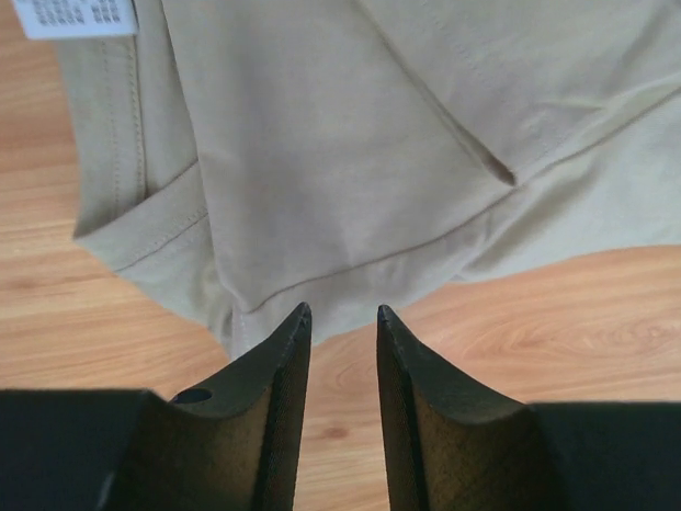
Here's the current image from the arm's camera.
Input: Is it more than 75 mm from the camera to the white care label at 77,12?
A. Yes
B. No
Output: A. Yes
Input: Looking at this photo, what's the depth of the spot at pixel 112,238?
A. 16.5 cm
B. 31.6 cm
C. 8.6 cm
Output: A. 16.5 cm
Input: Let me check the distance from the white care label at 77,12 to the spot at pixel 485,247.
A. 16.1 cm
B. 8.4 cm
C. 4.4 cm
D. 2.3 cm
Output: A. 16.1 cm
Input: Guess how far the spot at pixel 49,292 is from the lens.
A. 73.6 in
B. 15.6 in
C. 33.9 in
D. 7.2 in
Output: D. 7.2 in
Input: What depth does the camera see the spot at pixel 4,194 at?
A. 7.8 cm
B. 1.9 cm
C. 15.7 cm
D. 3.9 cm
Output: C. 15.7 cm
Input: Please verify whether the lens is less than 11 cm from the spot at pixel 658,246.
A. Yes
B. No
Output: B. No
